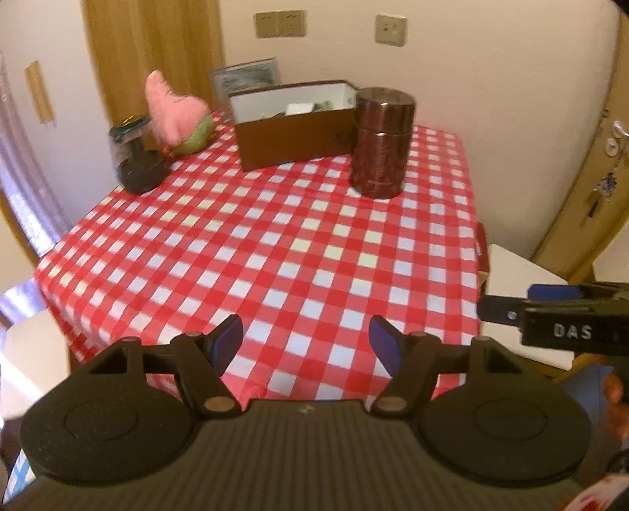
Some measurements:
Compare the depth of the checked table seen at <275, 244> and the pink plush toy seen at <175, 112>. Which is farther?
Answer:
pink plush toy
Distance of the surface at <84, 143> relative to the open brown box seen at <293, 134> (inches)? Just the number.
Answer:
24.4
For this image, determine the depth of the open brown box seen at <293, 134>. Measure in inches. Just the number.
Answer:
22.9
What's the range from the camera to the surface at <261, 122> (inches)? Just the number.
Answer:
21.4
Work out how far the surface at <84, 143> is from the camera's viewpoint. Measure in inches. Just the number.
Answer:
24.6
Measure how far the surface at <447, 329> and the pink plush toy seen at <175, 112> are from each other. Measure in inches. Just the number.
Answer:
28.0
Which object lies further away from the lens, the surface at <324, 233> or the surface at <447, 329>?
Answer:
surface at <324, 233>
depth check: the surface at <257, 298> vs the surface at <344, 386>, which is farther
Answer:
surface at <257, 298>
